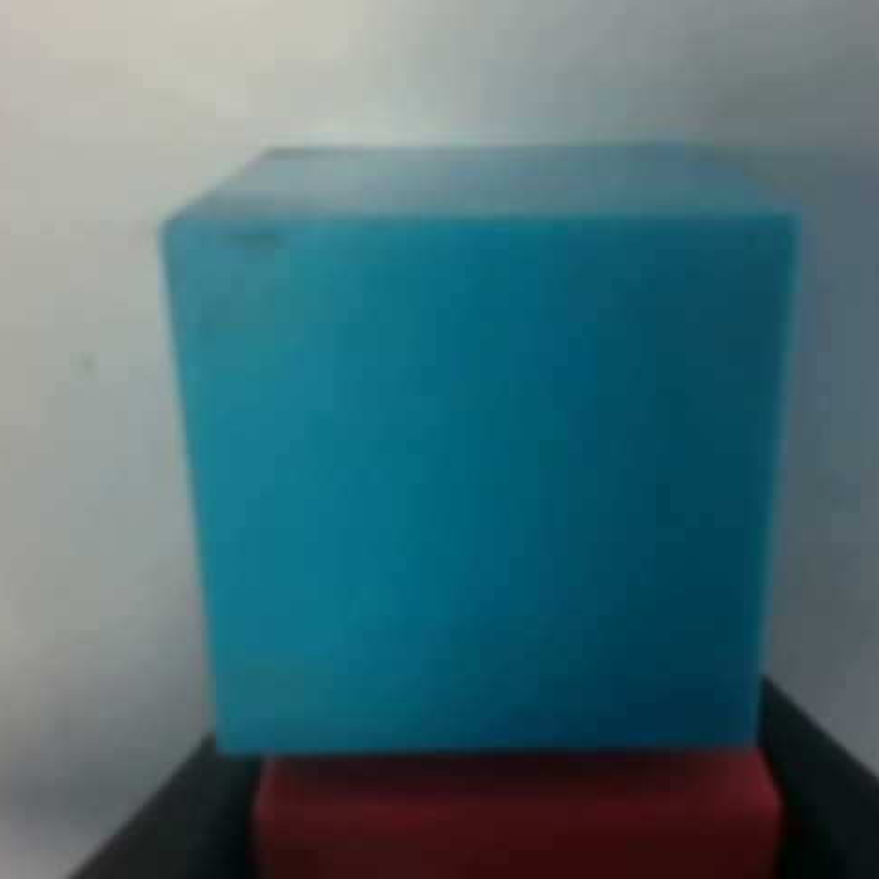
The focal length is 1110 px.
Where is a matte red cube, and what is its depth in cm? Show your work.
Location: (515, 815)
Endpoints: (253, 812), (781, 812)
Size in the image = 781 - 253 = 528 px
Physical size: about 4.1 cm
Distance = focal length * physical size / size in the image = 1110 * 4.1 / 528 = 8.6 cm
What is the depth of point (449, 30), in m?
0.103
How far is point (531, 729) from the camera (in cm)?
8.4
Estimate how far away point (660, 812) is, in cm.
8.8
